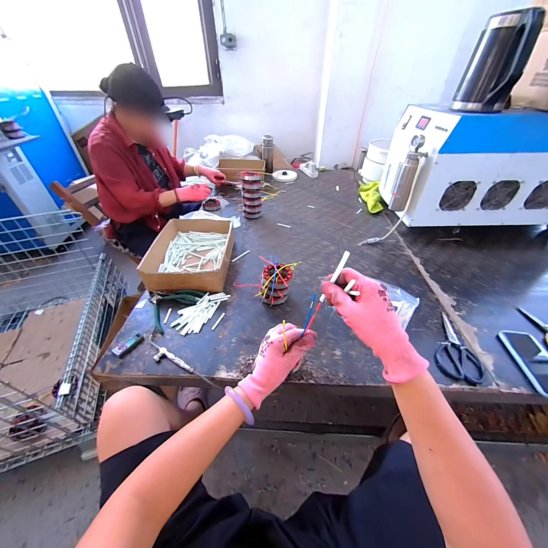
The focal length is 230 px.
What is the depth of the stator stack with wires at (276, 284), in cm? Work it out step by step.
Edge pixels: (276, 263), (276, 305)
True size across the view ~ 12.4 cm
Apparent size = 305 - 263 = 42 px
Distance from the camera = focal length * true size / apparent size = 230 * 12.4 / 42 = 67.9 cm
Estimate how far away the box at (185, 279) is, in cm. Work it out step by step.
Edge pixels: (138, 264), (229, 264)
True size across the view ~ 32.2 cm
Apparent size = 229 - 138 = 91 px
Distance from the camera = focal length * true size / apparent size = 230 * 32.2 / 91 = 81.4 cm
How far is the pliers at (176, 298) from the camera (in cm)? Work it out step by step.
Edge pixels: (149, 294), (204, 294)
True size across the view ~ 15.8 cm
Apparent size = 204 - 149 = 55 px
Distance from the camera = focal length * true size / apparent size = 230 * 15.8 / 55 = 66.1 cm
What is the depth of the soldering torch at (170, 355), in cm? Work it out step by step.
Edge pixels: (148, 337), (193, 373)
True size across the view ~ 13.9 cm
Apparent size = sqrt((193 - 148)**2 + (373 - 337)**2) = 58 px
Distance from the camera = focal length * true size / apparent size = 230 * 13.9 / 58 = 55.1 cm
